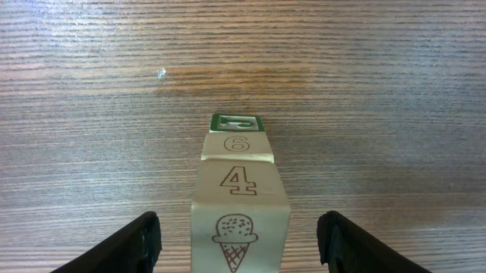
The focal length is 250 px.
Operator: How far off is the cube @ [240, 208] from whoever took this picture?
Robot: around 0.07m
